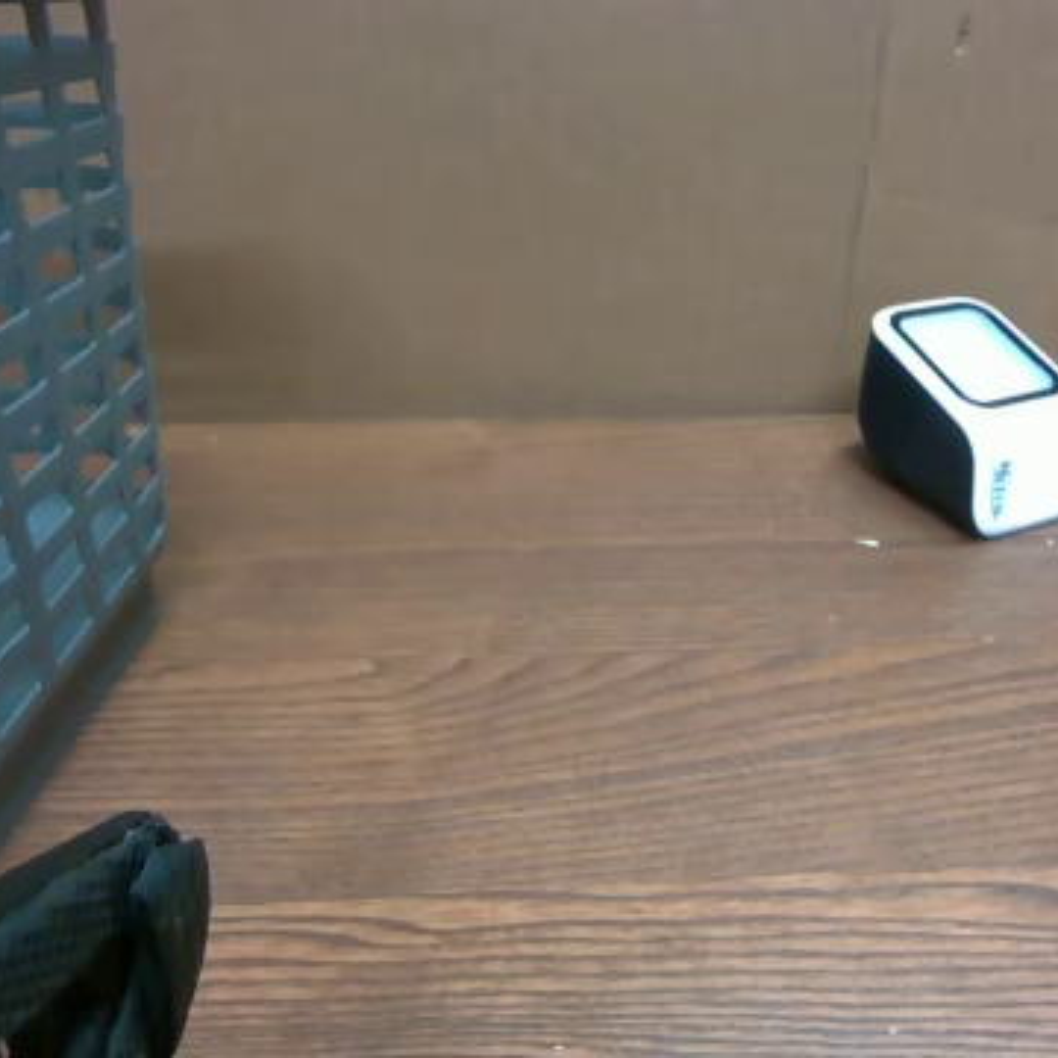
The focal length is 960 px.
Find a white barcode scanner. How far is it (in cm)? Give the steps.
Position in the image: (983, 427)
Endpoints: (910, 489), (1035, 349)
Apparent span = √((1035 − 910)² + (489 − 349)²) = 188 px
True span ≈ 10.0 cm
Depth = focal length × true span ÷ apparent span = 960 × 10.0 ÷ 188 = 51.1 cm
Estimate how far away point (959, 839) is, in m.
0.319
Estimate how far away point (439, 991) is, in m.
0.268
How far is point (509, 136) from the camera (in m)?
0.547
